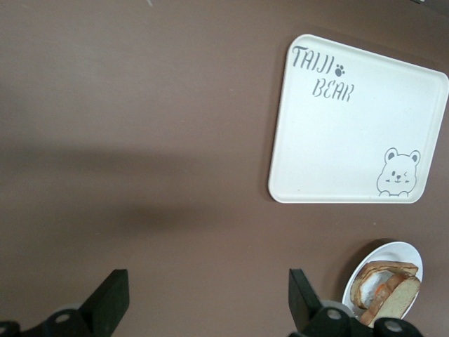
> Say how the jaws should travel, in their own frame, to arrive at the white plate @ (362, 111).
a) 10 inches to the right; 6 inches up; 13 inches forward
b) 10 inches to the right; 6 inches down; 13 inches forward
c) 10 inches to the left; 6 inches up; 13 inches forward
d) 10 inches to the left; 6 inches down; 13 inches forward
a
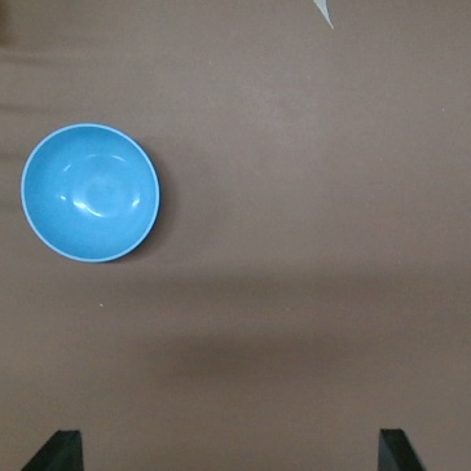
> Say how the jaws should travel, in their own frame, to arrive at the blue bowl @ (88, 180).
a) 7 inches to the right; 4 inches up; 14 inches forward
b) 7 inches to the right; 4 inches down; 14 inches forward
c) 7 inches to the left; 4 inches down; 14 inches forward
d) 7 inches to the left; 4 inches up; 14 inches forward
d
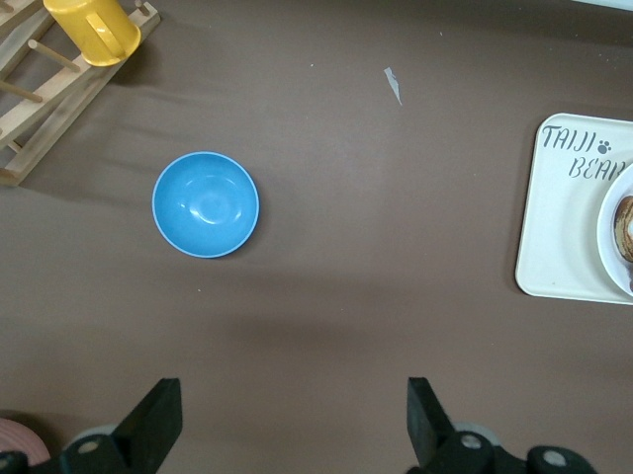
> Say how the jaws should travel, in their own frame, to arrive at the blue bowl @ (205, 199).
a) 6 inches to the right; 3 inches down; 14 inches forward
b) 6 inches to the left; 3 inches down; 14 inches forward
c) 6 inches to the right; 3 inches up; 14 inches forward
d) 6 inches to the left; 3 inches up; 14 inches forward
d
